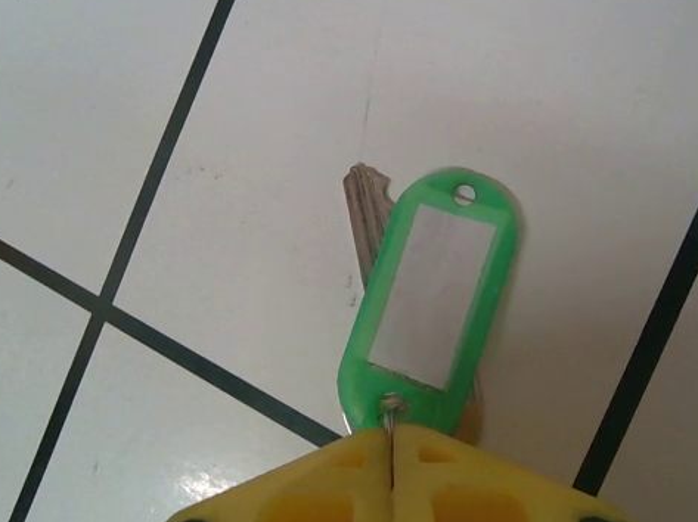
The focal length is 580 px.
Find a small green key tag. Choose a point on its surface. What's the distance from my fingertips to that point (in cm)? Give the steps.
Where the fingertips would meet: pixel (391, 460), depth: about 9.3 cm
Small green key tag: pixel (449, 242), depth: about 10.3 cm
Forward = object depth - fingertip depth = 10.3 - 9.3 = 1.0 cm
Right of the fingertips: about 1.0 cm
Down from the fingertips: about -3.5 cm
Distance = sqrt(forward^2 + right^2 + down^2) = sqrt(1.0^2 + 1.0^2 + (-3.5)^2) = 3.8 cm
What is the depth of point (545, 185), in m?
0.099
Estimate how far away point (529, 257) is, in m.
0.098
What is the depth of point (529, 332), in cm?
9.8
